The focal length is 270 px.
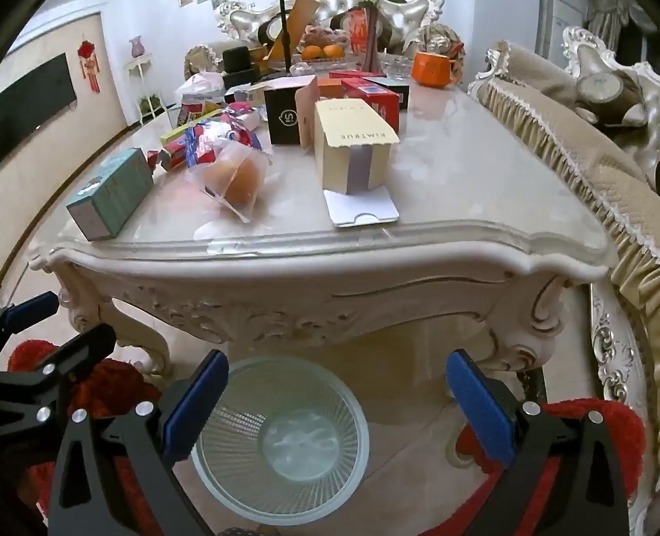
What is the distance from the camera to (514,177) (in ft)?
0.647

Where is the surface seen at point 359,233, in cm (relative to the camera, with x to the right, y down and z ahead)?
(1.7, -2.0, 15.4)

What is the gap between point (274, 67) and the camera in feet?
2.008

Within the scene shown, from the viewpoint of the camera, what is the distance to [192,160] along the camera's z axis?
0.633 ft

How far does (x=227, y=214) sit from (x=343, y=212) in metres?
0.082

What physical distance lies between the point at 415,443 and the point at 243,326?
0.440 m

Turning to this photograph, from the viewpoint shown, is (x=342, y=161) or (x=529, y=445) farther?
(x=342, y=161)

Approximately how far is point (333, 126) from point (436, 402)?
562 mm

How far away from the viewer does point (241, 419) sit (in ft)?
1.259

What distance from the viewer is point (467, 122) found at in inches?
11.61

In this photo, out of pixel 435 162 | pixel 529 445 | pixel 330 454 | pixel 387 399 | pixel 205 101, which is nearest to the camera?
pixel 529 445

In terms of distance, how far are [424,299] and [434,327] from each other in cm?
44.3

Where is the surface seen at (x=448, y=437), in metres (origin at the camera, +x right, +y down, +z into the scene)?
(0.248, 0.359, 0.445)

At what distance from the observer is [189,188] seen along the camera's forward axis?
8.21 inches

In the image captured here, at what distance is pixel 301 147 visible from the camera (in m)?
0.235

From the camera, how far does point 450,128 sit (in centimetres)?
27.4

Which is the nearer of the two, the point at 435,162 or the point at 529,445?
the point at 529,445

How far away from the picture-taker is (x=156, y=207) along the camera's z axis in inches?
7.72

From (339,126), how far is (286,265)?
92 mm

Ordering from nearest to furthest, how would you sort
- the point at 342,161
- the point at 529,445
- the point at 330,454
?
the point at 529,445 → the point at 342,161 → the point at 330,454

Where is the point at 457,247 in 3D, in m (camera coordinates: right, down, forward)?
(0.078, -0.013, 0.151)

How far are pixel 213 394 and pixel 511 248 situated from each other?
18.6 cm
